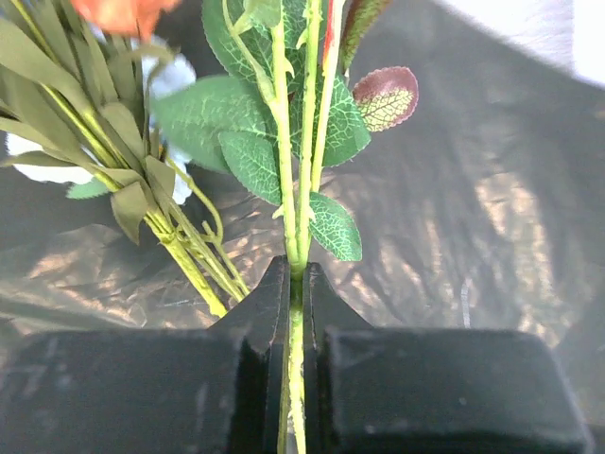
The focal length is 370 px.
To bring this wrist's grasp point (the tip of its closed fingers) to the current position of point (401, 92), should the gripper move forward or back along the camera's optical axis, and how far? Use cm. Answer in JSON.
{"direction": "back", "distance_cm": 1.8}

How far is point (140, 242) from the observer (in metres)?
0.212

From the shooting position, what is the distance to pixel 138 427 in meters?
0.029

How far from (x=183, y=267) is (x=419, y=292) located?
0.580ft

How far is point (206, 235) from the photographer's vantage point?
21.7 centimetres

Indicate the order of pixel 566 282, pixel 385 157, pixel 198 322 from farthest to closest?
pixel 566 282 → pixel 385 157 → pixel 198 322

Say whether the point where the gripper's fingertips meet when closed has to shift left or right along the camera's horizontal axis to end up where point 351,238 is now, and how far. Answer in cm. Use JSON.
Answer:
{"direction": "right", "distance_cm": 2.0}

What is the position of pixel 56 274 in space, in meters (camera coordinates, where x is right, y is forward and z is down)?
(-0.136, 0.201, 0.026)

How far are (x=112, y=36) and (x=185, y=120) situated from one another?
47 millimetres

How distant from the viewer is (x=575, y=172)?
0.288 meters

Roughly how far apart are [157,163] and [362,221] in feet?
0.478

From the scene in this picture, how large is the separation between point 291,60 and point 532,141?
0.251 metres

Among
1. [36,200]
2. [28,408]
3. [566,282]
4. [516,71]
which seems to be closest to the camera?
[28,408]

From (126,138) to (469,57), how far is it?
24.2cm

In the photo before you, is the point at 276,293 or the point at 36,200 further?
the point at 36,200

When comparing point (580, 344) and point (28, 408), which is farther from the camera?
point (580, 344)

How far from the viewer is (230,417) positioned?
4.3 cm

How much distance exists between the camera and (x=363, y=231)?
258 mm

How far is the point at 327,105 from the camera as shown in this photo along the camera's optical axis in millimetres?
114

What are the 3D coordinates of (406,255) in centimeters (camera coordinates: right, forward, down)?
(7.6, 27.2, 2.1)

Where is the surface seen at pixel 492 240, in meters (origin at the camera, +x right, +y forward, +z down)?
(0.149, 0.290, 0.011)

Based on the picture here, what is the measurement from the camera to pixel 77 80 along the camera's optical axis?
128 millimetres

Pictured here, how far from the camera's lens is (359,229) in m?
0.257

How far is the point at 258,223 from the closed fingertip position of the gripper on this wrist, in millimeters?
90

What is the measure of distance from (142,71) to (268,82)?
2.50 inches

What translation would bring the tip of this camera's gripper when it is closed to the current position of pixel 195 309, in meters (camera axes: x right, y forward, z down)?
(-0.064, 0.078, 0.033)

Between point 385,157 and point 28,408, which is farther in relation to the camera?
point 385,157
